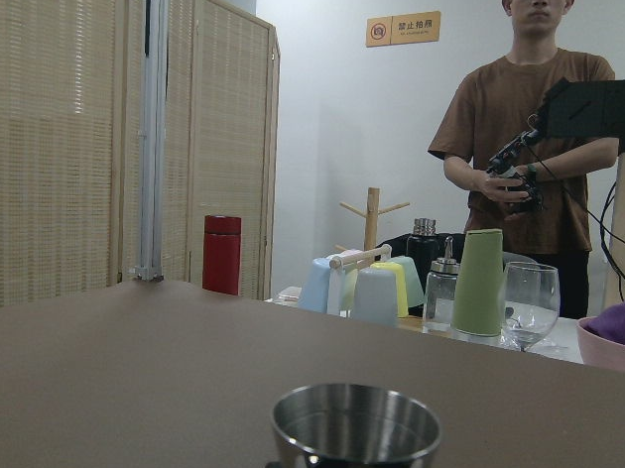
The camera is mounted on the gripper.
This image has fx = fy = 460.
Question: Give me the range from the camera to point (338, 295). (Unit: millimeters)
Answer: 707 millimeters

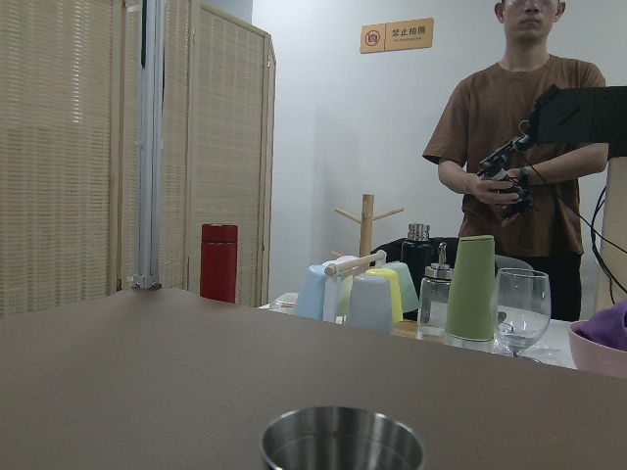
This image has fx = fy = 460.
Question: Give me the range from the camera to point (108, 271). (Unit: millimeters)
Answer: 1249 millimeters

